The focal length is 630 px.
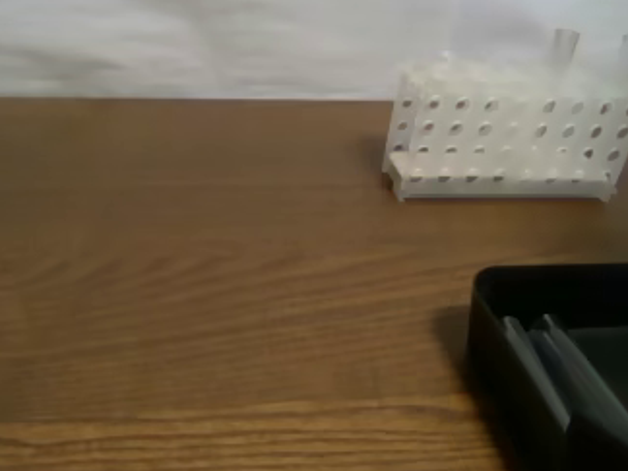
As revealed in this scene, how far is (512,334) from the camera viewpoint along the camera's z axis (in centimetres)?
31.1

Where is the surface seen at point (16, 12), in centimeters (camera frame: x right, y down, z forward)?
(-26.7, -20.0, 53.1)

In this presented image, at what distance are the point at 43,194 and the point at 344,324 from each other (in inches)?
9.41

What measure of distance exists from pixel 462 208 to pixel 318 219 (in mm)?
116

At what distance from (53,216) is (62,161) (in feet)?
0.258

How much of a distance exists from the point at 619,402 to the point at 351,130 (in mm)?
329

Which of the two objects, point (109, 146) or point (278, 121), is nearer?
point (109, 146)

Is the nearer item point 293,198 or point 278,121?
point 293,198

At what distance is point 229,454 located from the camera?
0.283 m

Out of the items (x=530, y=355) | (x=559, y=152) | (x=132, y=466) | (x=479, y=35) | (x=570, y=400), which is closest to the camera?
(x=132, y=466)

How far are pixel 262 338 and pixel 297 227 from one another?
0.375 feet

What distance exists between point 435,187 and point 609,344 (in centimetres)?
17.0

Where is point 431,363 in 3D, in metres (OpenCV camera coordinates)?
(0.062, 0.068, 0.348)

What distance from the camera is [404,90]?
460 millimetres

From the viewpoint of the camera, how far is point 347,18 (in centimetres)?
59.8

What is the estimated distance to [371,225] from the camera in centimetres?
45.4

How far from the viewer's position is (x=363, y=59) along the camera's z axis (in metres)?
0.625

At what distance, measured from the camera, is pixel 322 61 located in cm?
61.6

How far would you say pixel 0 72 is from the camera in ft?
1.826

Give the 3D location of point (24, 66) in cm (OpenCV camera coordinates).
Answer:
(-27.2, -15.8, 55.9)

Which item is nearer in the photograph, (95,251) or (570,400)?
(570,400)

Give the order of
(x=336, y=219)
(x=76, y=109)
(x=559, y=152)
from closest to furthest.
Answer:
(x=336, y=219) < (x=559, y=152) < (x=76, y=109)

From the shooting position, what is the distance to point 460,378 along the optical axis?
1.118ft
